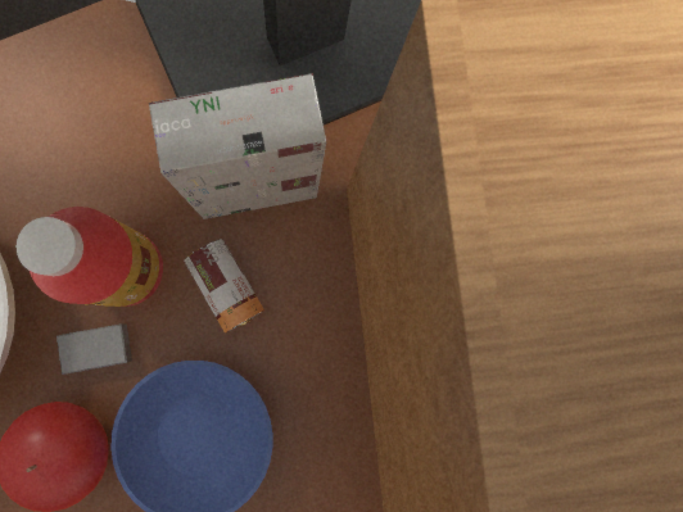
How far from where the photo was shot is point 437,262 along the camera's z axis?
22.4cm

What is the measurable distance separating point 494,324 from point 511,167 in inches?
1.90

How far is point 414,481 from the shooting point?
0.326 meters

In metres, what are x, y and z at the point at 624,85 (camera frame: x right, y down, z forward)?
(0.089, -0.054, 0.207)

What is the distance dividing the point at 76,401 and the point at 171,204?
0.529 ft

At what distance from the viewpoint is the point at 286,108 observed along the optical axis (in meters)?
0.344

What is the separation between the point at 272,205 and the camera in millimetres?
500

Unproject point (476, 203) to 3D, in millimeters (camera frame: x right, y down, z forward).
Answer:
(41, -16, 200)

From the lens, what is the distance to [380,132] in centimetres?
31.4

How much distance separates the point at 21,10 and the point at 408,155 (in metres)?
0.235

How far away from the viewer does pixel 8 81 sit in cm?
49.7

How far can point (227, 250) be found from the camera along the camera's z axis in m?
0.474

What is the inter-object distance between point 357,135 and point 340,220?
0.069 meters

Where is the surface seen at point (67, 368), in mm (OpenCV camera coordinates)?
(-196, 81, 463)

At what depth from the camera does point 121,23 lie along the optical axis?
50.7 centimetres

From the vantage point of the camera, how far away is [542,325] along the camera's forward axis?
0.198 m

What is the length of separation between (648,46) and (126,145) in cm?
39.2
